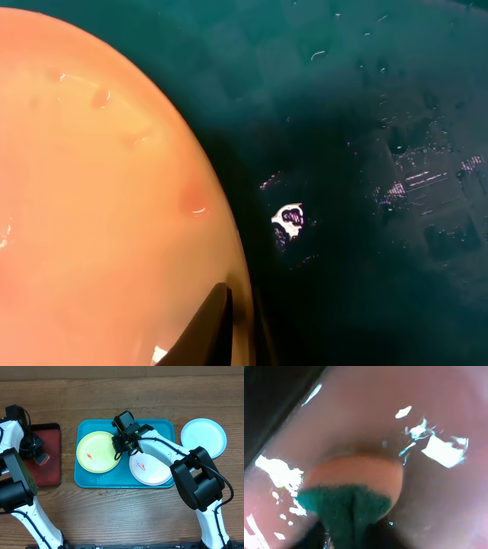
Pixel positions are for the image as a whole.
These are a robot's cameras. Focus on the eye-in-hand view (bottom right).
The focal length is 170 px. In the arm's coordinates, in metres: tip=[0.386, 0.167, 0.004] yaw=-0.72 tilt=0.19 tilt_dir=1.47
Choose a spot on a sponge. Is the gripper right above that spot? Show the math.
Sponge: pixel (349, 493)
Going straight down, the gripper lands at: (349, 512)
Gap right in the picture ≈ 0.002 m
Gap up in the picture ≈ 0.026 m
Picture right, in the arm's axes = (cos(yaw), sin(yaw)) = (cos(-0.72), sin(-0.72)) = (0.752, -0.659)
Picture up, in the arm's axes = (-sin(yaw), cos(yaw)) = (0.659, 0.752)
Move = gap right × picture right + gap up × picture up = 0.002 × (0.752, -0.659) + 0.026 × (0.659, 0.752) = (0.019, 0.018) m
Goal = tip + move = (0.386, 0.167) + (0.019, 0.018) = (0.405, 0.185) m
Length of the move = √(0.019² + 0.018²) = 0.026 m
Lined up (within 0.02 m)? 0.026 ≥ 0.02, so no
